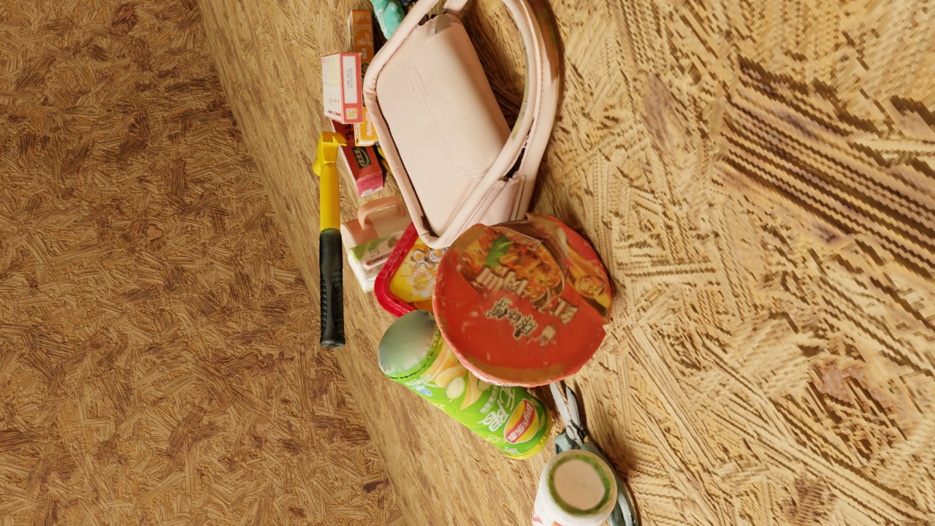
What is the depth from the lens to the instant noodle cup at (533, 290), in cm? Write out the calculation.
Edges: (432, 300), (612, 300)
Actual size parallel to the image plane ≈ 15.0 cm
Size in pixels = 612 - 432 = 180 px
Focal length ≈ 670 px
Depth = focal length · actual size / size in pixels = 670 · 15.0 / 180 = 55.8 cm
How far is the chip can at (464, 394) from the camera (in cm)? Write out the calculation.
Edges: (388, 326), (541, 449)
Actual size parallel to the image plane ≈ 19.7 cm
Size in pixels = √((541 - 388)² + (449 - 326)²) = 196 px
Depth = focal length · actual size / size in pixels = 670 · 19.7 / 196 = 67.3 cm
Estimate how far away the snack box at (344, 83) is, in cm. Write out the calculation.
Edges: (341, 52), (344, 124)
Actual size parallel to the image plane ≈ 8.6 cm
Size in pixels = √((344 - 341)² + (124 - 52)²) = 72 px
Depth = focal length · actual size / size in pixels = 670 · 8.6 / 72 = 80.0 cm
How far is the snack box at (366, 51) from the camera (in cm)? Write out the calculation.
Edges: (358, 9), (367, 145)
Actual size parallel to the image plane ≈ 16.9 cm
Size in pixels = √((367 - 358)² + (145 - 9)²) = 136 px
Depth = focal length · actual size / size in pixels = 670 · 16.9 / 136 = 83.3 cm
